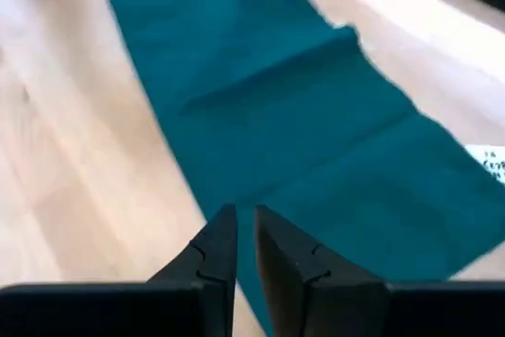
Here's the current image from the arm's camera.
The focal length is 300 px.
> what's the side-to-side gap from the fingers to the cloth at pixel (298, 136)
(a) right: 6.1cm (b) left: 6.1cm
a
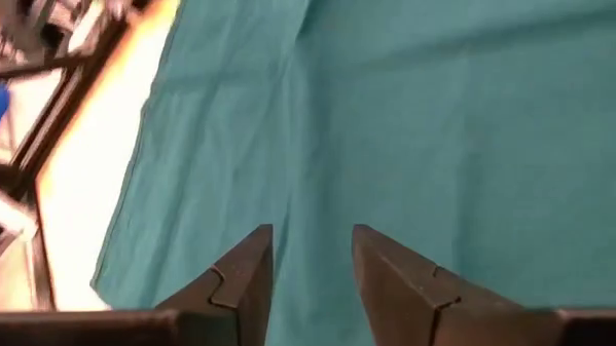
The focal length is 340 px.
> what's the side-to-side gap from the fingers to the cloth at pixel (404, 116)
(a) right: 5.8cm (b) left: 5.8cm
a
